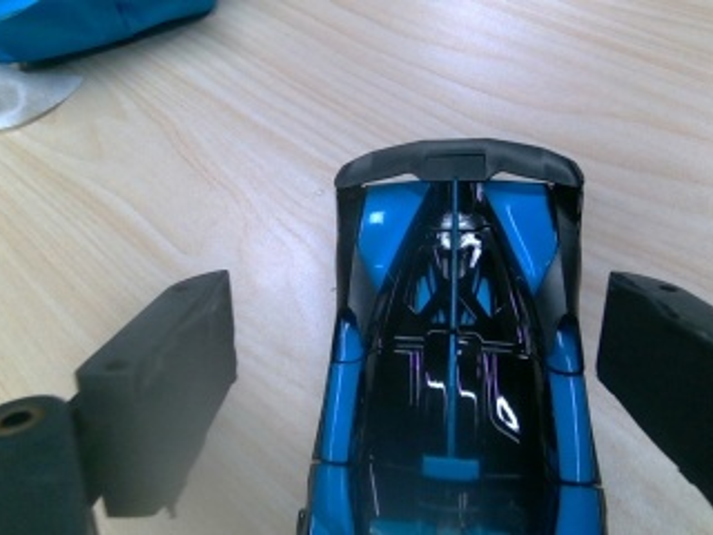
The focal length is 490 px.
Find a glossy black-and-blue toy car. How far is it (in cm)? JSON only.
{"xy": [455, 442], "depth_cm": 9.2}
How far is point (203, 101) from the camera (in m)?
0.213
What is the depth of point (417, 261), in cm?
10.5
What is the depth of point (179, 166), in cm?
19.7
